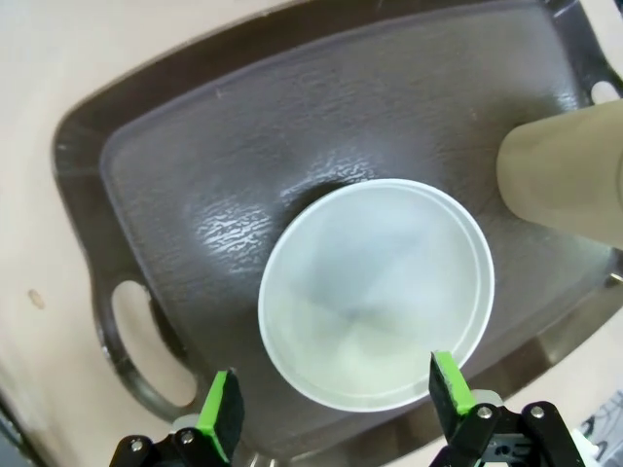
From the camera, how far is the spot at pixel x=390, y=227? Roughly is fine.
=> About 18 cm
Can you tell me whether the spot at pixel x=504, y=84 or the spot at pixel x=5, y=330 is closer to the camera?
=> The spot at pixel x=5, y=330
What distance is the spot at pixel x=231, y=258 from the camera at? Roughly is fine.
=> About 20 cm
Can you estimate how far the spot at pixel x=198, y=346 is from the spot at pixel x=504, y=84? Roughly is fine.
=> About 28 cm
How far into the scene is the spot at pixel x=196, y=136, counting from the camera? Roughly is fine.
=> About 18 cm
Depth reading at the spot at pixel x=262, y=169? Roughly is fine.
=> About 19 cm
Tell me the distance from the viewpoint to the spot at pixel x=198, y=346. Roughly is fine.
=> About 20 cm
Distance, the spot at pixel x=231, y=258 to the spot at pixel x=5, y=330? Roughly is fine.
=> About 17 cm
